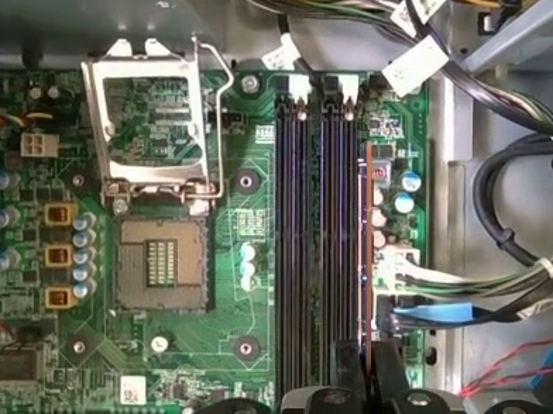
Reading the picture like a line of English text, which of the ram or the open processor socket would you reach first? the open processor socket
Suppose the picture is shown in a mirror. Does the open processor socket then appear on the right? yes
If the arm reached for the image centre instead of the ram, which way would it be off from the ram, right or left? left
